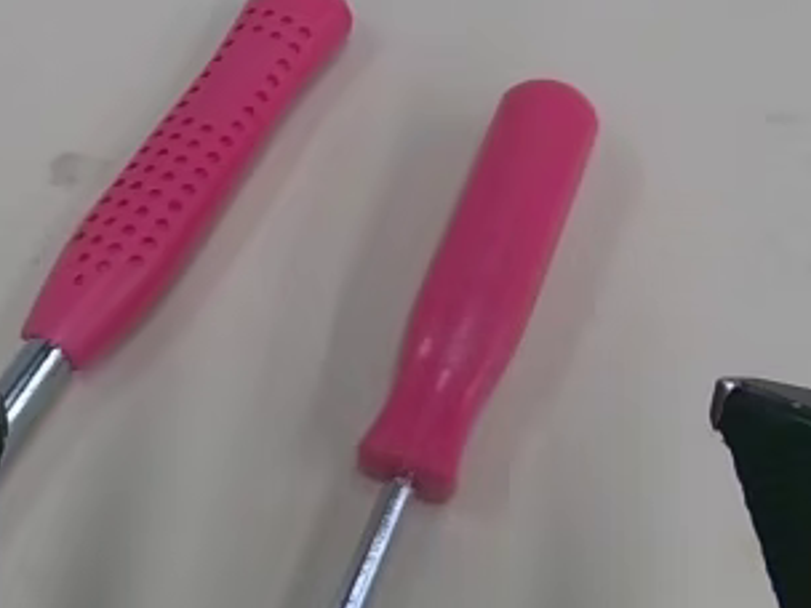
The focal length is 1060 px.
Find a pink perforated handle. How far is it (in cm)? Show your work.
Location: (486, 270)
Edge pixels: (430, 264), (531, 307)
Size in the image = sqrt((531 - 430)^2 + (307 - 264)^2) = 110 px
True size: about 1.9 cm
Depth = focal length * true size / size in the image = 1060 * 1.9 / 110 = 18.3 cm
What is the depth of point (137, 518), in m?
0.180
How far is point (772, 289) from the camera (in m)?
0.193
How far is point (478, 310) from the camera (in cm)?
18.2
